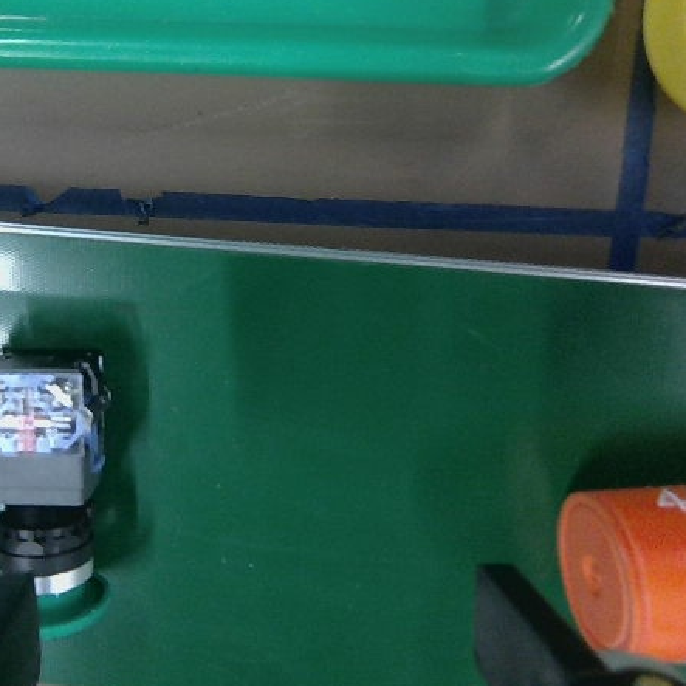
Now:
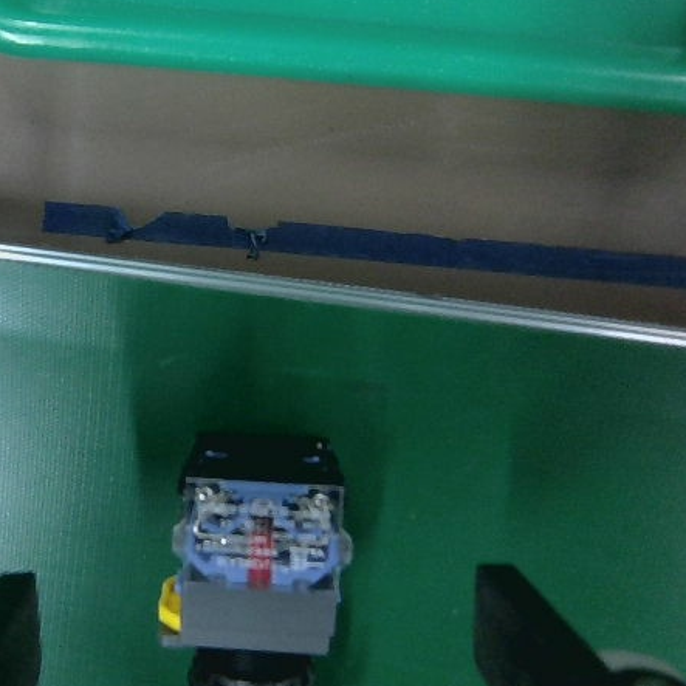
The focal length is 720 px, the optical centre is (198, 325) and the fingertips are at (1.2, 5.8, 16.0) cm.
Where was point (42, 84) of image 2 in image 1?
out of view
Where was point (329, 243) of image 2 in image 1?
[205, 208]
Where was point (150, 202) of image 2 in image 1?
[56, 180]
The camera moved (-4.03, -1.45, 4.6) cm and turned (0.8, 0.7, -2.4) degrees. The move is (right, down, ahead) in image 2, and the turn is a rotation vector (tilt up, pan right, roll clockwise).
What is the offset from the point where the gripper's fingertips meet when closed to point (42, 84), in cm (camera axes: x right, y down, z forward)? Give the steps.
In image 1: out of view, so can't triangulate
Depth: about 22.5 cm
Right of the camera = (x - centre x) * depth / focal length = (42 - 198) * 22.5 / 720 = -4.9 cm
Down from the camera = (y - centre y) * depth / focal length = (84 - 325) * 22.5 / 720 = -7.5 cm
Offset = (right, down, depth) - fingertips = (-4.9, -7.5, 22.5) - (1.2, 5.8, 16.0) = (-6.1, -13.3, 6.5) cm
Between the fingers? no
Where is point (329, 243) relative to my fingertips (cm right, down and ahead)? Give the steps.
In image 1: (205, 208)
Lens distortion: small
Corrected for the turn = (205, 208) rotated by (-0.8, -0.7, 2.4) degrees = (201, 219)
Shift in x = 201 - 329 = -128 px
Pixels from centre = 201 - 198 = 3 px
Depth = (focal length * move right - pixels from centre * move ahead) / shift = (720 * (-4.03) - 3 * 4.6) / (-128) = (-2901.6 - 13.8) / (-128) = -2915.4 / (-128) = 22.8 cm
Right of the camera = (x - centre x) * depth / focal length = (329 - 198) * 22.8 / 720 = 4.1 cm
Down from the camera = (y - centre y) * depth / focal length = (243 - 325) * 22.8 / 720 = -2.6 cm
Offset = (right, down, depth) - fingertips = (4.1, -2.6, 22.8) - (1.2, 5.8, 16.0) = (2.9, -8.4, 6.8) cm
Between the fingers? no
